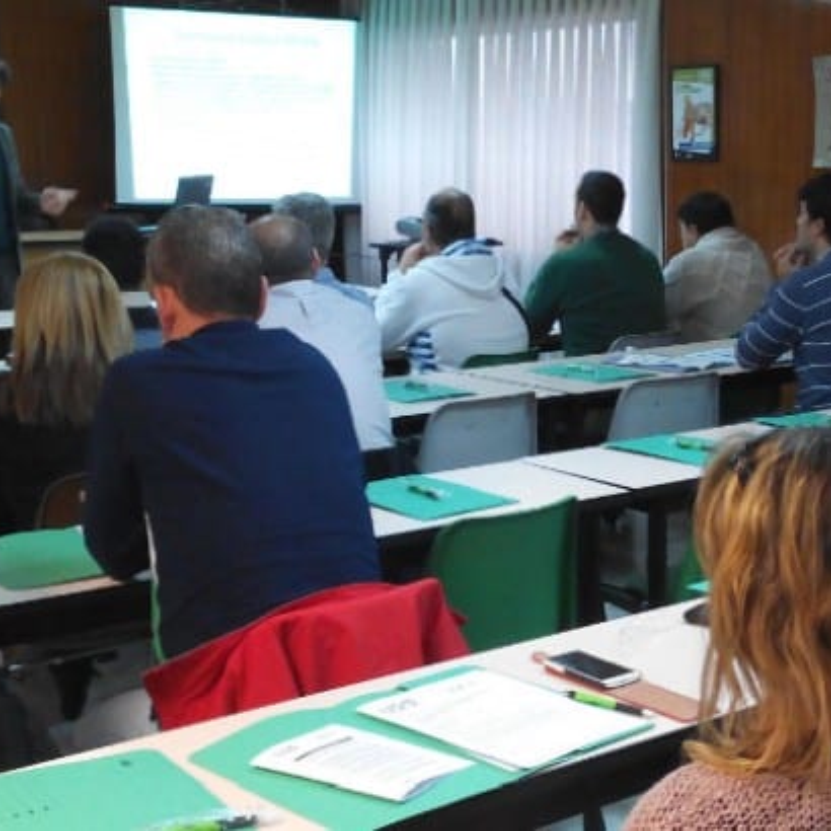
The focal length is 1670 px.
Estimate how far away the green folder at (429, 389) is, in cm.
514.8
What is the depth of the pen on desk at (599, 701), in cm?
224.7
